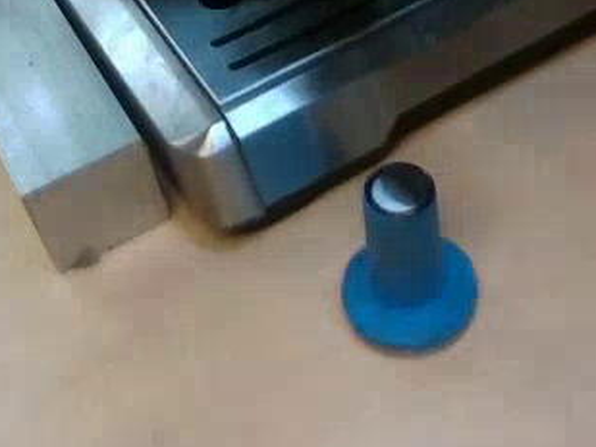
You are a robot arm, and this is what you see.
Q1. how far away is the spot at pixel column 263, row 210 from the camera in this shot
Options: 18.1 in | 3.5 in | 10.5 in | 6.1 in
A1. 18.1 in

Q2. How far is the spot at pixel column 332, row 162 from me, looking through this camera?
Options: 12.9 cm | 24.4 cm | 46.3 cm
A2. 46.3 cm

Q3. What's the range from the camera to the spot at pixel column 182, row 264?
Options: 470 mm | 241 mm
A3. 470 mm

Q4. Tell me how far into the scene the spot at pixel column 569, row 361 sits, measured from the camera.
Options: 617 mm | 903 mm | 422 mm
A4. 422 mm

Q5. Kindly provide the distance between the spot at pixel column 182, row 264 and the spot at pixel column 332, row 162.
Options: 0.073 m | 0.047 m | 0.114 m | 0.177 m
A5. 0.073 m

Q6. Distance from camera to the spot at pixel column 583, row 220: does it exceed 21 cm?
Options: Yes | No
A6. Yes

